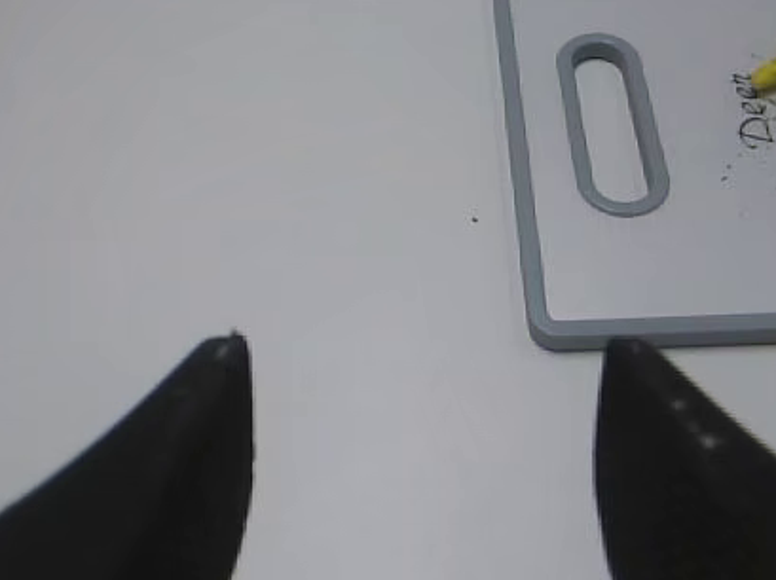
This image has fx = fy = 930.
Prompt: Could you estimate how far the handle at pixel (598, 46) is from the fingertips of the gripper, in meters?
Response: Approximately 0.369 m.

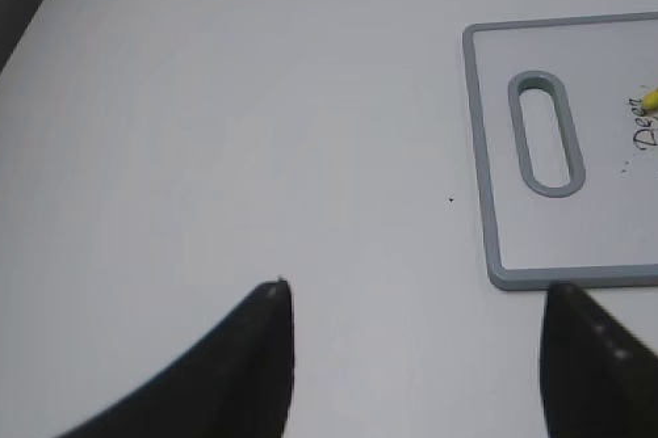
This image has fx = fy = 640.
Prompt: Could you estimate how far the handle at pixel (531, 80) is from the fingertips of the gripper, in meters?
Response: Approximately 0.368 m.

